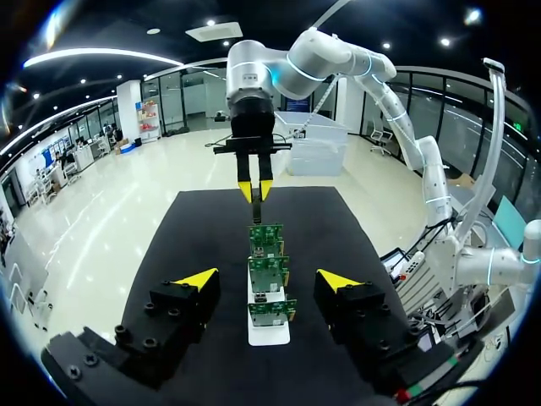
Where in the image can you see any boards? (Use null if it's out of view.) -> column 268, row 272
